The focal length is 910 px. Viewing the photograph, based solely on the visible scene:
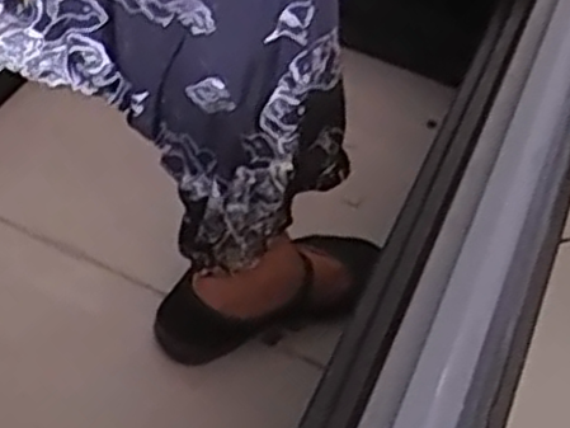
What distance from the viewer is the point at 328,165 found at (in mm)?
750

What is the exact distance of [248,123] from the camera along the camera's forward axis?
644 mm

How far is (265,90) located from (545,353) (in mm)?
426

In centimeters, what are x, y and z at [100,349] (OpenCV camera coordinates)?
(-17.0, 12.5, 82.2)

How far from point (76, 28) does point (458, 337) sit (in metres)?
0.298

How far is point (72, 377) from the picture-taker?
31.31 inches

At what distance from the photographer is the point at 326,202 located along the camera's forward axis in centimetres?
102.1

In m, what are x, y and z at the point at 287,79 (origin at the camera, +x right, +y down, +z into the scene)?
(0.001, -0.092, 0.628)

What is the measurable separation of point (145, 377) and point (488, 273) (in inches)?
17.03

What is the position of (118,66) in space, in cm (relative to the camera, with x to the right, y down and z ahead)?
(-11.0, -9.7, 59.7)

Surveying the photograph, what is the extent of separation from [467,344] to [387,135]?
715 millimetres

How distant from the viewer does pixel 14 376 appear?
0.783 meters

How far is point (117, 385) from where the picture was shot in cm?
79.8

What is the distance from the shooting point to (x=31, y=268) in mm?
870

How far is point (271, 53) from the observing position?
0.611 meters

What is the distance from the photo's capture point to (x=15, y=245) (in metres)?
0.888

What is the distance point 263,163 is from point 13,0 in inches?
8.76

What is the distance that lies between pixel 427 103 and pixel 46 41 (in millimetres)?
679
